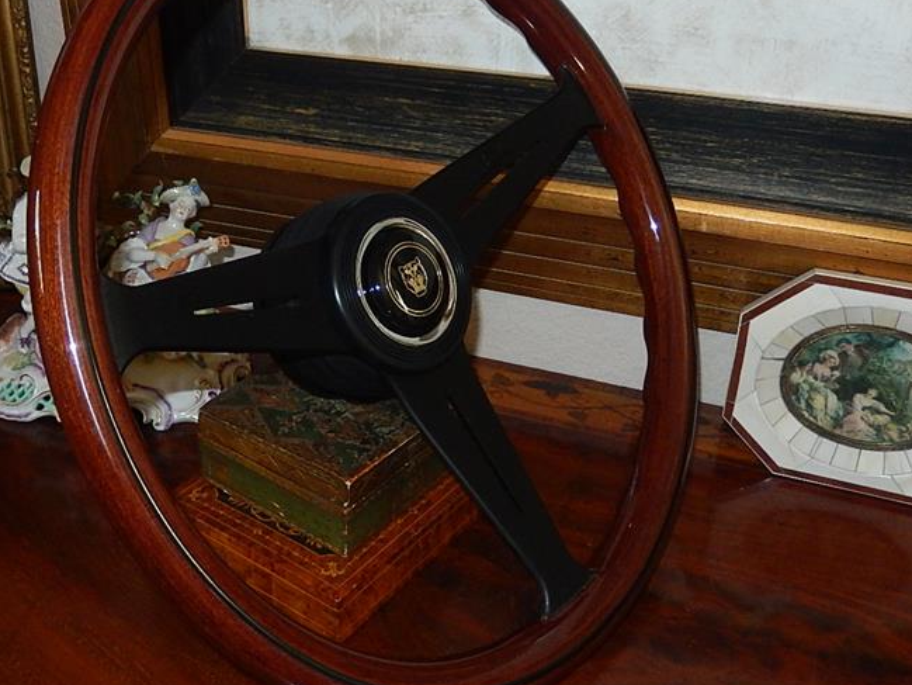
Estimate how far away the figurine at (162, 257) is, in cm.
64.9
